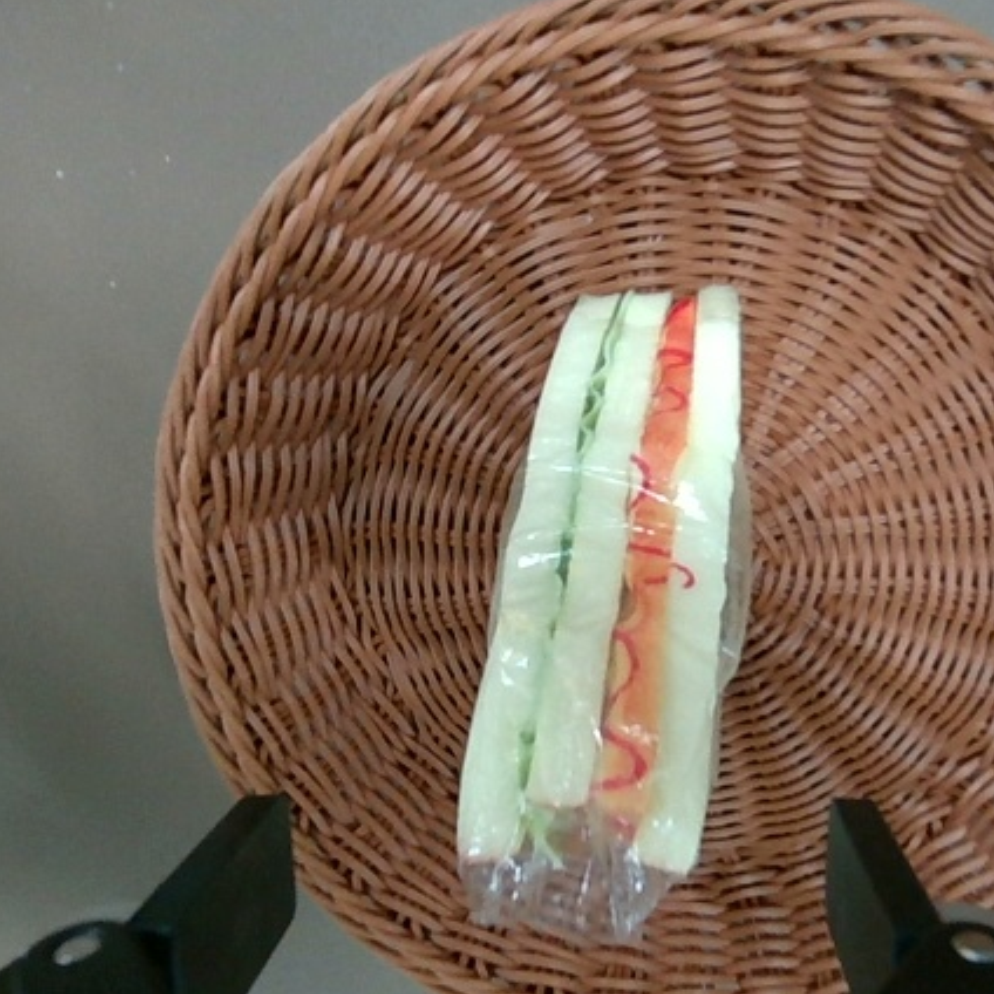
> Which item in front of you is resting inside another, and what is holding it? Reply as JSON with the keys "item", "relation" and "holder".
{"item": "sandwich", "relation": "in", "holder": "wicker basket"}
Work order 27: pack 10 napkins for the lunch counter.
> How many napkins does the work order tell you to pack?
10 napkins
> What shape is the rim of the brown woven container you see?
Its rim is round.
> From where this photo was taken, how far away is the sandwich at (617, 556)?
0.199 m
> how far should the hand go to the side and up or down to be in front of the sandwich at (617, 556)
0.009 m right; 0.038 m up
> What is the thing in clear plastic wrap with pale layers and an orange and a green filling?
It is a wrapped sandwich.
